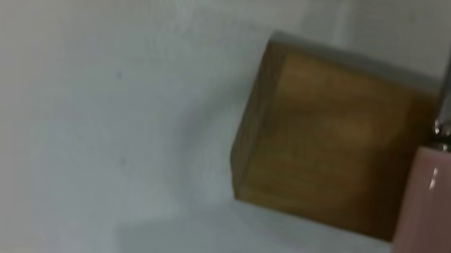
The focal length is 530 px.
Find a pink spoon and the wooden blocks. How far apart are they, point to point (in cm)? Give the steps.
Pink spoon: pixel (422, 243), depth ≈ 9.3 cm
Wooden blocks: pixel (330, 155), depth ≈ 10.3 cm
Gap across the image ≈ 2.0 cm
Depth gap = 10.3 - 9.3 = 1.0 cm
Distance = √(gap across the image² + depth gap²) = √(2.0² + 1.0²) = 2.2 cm
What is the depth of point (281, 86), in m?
0.107
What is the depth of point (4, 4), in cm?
13.3
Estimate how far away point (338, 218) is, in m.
0.106
